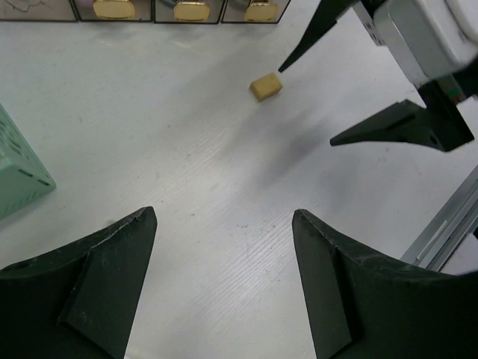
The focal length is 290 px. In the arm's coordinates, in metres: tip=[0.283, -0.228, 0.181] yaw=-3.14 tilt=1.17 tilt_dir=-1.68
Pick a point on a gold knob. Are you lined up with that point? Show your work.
Gold knob: pixel (196, 11)
Going straight down, the gripper lands at: (189, 239)
Offset right in the image ≈ -0.010 m (measured parallel to the ground, though from here the point appears right of the landing spot)
Offset up in the image ≈ 0.238 m
Image right, in the arm's axes = (cos(yaw), sin(yaw)) = (cos(-3.14), sin(-3.14)) = (-1.000, -0.002)
Image up, in the arm's axes = (-sin(yaw), cos(yaw)) = (0.002, -1.000)
Move = offset right × image right + offset up × image up = -0.010 × (-1.000, -0.002) + 0.238 × (0.002, -1.000) = (0.010, -0.238) m
Target = tip + move = (0.283, -0.228) + (0.010, -0.238) = (0.293, -0.466) m
Length of the move = √(0.010² + (-0.238)²) = 0.238 m
Lined up (within 0.02 m)? 0.238 ≥ 0.02, so no
